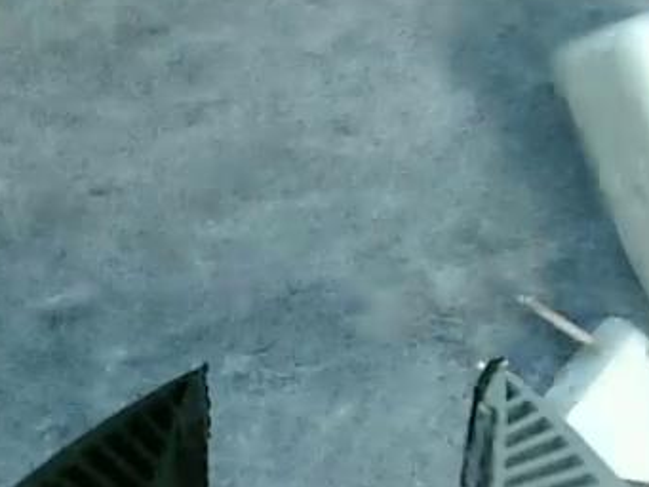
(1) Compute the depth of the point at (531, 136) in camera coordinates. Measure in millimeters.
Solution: 153 millimeters
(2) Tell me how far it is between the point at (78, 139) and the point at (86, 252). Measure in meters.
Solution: 0.02 meters
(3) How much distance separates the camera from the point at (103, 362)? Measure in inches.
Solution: 6 inches
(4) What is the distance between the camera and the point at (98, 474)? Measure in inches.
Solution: 4 inches
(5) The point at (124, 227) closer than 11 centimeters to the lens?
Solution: no
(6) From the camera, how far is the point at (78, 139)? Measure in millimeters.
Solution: 156 millimeters
